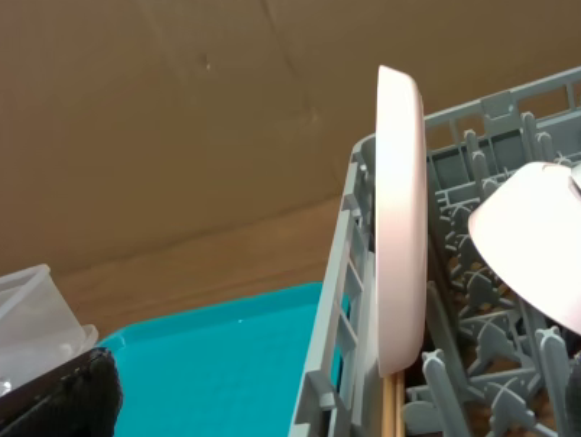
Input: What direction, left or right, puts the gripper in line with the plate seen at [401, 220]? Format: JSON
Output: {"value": "right"}
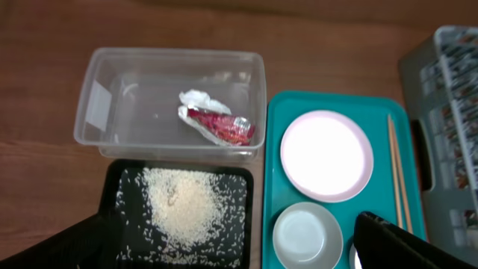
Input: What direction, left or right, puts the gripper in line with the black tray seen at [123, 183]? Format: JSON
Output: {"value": "left"}
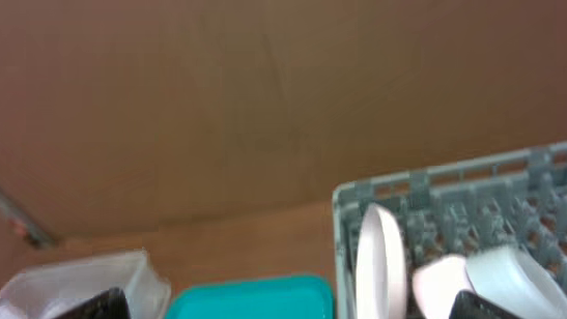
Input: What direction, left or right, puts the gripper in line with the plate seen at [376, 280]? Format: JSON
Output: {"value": "right"}
